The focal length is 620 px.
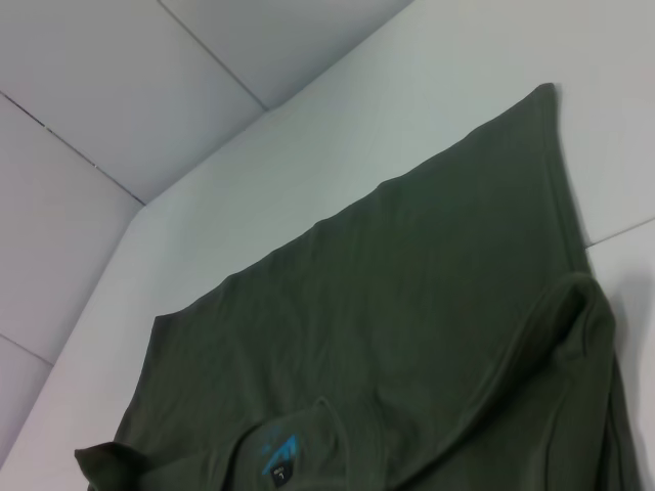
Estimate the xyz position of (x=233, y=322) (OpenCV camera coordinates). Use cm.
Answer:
(-10.1, 7.6, 63.1)

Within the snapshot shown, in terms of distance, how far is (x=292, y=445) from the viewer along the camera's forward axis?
44.1 cm

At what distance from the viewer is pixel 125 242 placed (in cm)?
115.5

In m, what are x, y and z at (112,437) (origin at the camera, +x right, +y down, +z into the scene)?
(-0.241, 0.206, 0.682)

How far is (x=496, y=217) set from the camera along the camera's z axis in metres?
0.448

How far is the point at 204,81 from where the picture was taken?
3.323ft

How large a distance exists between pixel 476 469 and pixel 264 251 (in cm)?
42.1

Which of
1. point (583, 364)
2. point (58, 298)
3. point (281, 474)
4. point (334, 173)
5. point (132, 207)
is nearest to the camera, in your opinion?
point (583, 364)

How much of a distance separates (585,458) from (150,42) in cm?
90.5

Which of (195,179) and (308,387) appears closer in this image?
(308,387)

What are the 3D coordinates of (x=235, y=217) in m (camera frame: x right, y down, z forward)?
(-0.131, -0.042, 0.830)

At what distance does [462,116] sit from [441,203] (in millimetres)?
112

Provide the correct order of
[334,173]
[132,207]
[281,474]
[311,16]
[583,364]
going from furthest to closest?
[132,207]
[311,16]
[334,173]
[281,474]
[583,364]

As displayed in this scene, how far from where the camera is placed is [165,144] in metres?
1.123

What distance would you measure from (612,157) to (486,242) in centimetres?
9.7

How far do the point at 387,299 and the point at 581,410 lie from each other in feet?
0.643

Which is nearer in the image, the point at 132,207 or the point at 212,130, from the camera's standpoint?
the point at 212,130

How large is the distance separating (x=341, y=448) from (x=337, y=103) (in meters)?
0.531

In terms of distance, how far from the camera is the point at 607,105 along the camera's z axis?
440mm

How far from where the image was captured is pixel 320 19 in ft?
2.961

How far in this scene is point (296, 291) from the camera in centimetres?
58.2

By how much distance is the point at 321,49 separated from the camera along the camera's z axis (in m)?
0.934

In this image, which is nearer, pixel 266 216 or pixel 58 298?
pixel 266 216
